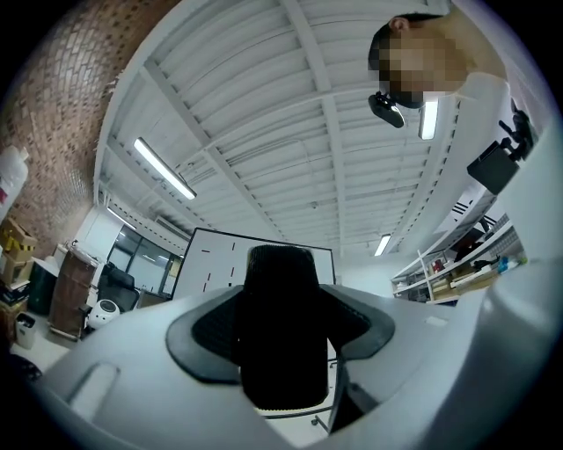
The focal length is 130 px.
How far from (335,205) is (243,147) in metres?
1.927

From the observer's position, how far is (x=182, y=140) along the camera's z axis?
58.65 inches

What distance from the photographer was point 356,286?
3.552 m

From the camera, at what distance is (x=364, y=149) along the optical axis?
150.4 centimetres

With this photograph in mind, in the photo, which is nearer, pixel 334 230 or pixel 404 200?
pixel 404 200

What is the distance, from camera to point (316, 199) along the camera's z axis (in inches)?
94.41

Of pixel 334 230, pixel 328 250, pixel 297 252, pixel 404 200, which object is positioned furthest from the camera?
pixel 334 230

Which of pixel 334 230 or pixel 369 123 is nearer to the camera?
pixel 369 123

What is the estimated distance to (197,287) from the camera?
0.767 metres

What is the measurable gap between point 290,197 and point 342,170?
3.438 feet

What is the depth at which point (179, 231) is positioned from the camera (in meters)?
3.674

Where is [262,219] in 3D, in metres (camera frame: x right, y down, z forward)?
(-0.384, -0.078, 2.710)

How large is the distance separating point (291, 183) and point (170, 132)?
2.048 meters

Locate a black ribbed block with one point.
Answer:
(282, 334)

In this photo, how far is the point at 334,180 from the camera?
200.7 cm

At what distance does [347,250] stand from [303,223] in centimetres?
211.9

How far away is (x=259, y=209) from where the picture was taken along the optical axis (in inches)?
103.59

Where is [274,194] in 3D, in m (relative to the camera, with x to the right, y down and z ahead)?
(-0.131, -0.517, 2.375)
